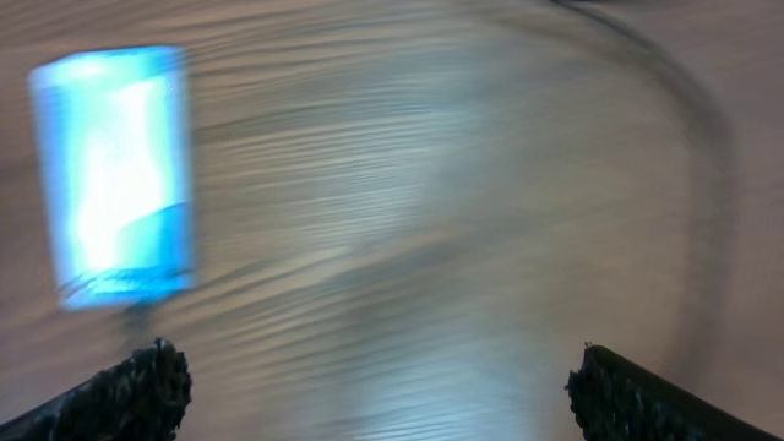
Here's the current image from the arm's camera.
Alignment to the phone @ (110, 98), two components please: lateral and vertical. That's 7.1 inches left and 1.4 inches up.
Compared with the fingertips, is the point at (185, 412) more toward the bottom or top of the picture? The point at (185, 412) is closer to the bottom edge than the fingertips.
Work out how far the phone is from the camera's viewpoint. 10.0 inches, roughly.
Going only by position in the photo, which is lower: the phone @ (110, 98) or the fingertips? The fingertips are lower in the photo.
